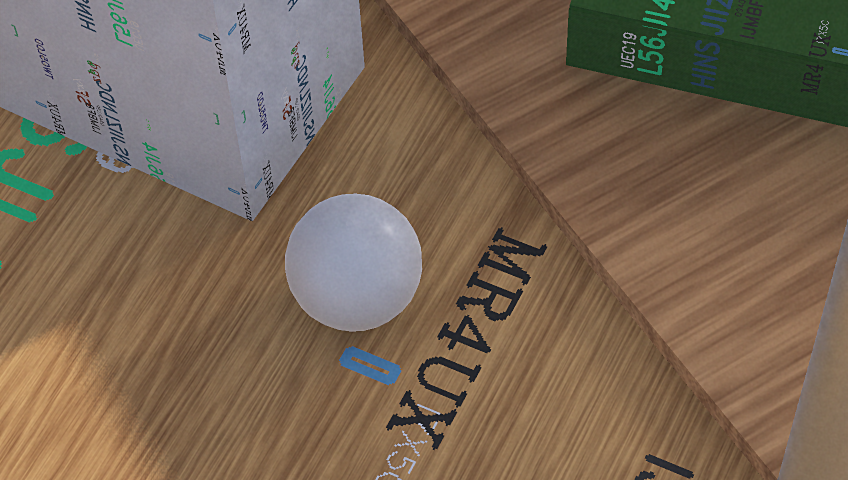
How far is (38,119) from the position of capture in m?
0.610

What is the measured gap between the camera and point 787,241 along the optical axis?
1.873ft

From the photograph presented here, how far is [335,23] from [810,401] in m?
0.203

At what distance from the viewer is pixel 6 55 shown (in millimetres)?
588

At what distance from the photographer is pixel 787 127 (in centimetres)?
59.5

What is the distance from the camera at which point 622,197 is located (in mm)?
582

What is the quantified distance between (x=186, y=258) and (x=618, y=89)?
0.477 ft

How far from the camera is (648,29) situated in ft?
1.920

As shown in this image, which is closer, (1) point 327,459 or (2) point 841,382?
(2) point 841,382

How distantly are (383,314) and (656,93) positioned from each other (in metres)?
0.122

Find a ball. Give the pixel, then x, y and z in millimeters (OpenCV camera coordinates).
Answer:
(353,262), at (-20, 6, 536)

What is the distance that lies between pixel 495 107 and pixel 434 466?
0.406 feet

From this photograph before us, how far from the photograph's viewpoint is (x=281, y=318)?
570 millimetres

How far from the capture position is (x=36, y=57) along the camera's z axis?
57.9cm

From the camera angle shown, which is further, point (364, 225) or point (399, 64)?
point (399, 64)

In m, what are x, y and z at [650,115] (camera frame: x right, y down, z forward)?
(0.071, -0.039, 0.599)

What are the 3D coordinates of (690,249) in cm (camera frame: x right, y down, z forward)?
(7.9, 0.3, 57.0)

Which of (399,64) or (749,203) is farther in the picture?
(399,64)
